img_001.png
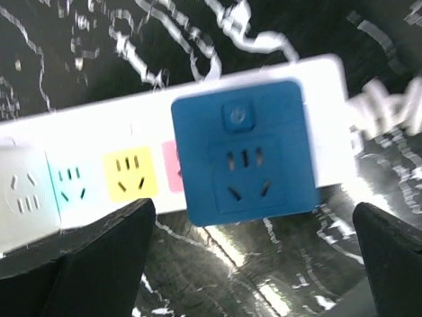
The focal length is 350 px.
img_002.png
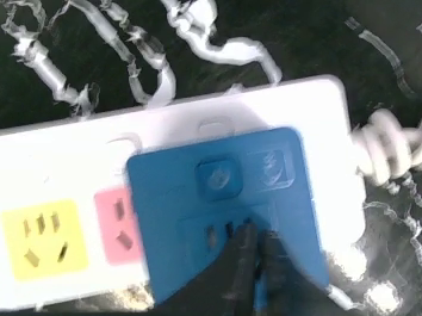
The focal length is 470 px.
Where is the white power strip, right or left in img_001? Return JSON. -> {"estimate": "left"}
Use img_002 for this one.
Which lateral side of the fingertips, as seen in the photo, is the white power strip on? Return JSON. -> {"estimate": "left"}
